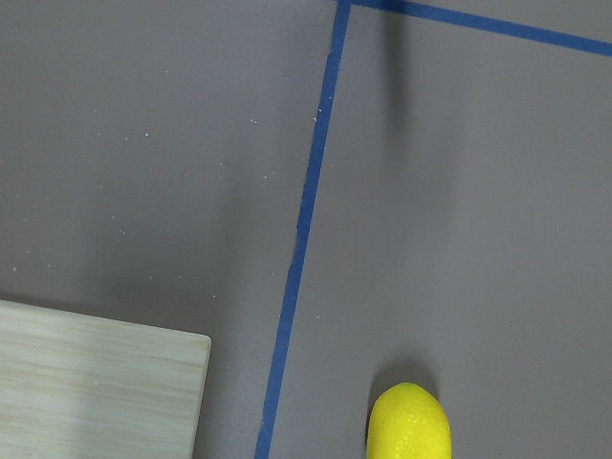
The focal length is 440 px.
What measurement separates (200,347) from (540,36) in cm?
33.7

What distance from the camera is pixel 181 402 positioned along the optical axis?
0.994ft

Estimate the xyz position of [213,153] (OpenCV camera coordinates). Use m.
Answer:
(-0.068, -0.054, 0.323)

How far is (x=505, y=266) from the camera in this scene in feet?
1.073

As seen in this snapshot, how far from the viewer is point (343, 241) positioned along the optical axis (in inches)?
12.75

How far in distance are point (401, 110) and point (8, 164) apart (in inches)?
11.36

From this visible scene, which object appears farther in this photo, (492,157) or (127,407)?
(492,157)

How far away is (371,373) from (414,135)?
17.8 cm

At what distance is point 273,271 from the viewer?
0.322 m

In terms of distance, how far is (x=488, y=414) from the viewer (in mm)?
325

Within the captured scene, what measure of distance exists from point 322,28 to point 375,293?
199 millimetres

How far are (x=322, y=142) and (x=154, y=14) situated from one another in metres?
0.155

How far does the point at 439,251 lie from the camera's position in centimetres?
32.6

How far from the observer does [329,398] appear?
32.2 centimetres

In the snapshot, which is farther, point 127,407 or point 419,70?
point 419,70

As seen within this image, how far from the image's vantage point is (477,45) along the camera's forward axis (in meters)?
0.329

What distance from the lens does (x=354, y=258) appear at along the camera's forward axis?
1.063ft

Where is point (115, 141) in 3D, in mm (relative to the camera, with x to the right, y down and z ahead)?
(-139, -63, 321)

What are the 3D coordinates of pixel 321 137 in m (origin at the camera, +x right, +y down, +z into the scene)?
(0.011, -0.067, 0.325)

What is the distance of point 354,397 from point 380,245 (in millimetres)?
112

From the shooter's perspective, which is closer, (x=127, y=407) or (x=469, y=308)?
(x=127, y=407)
